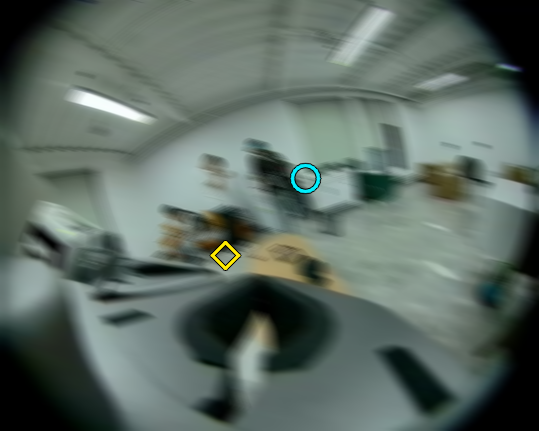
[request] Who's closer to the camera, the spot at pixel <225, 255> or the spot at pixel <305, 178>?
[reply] The spot at pixel <225, 255>.
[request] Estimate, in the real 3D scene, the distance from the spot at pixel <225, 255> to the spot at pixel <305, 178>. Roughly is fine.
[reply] 2.0 m.
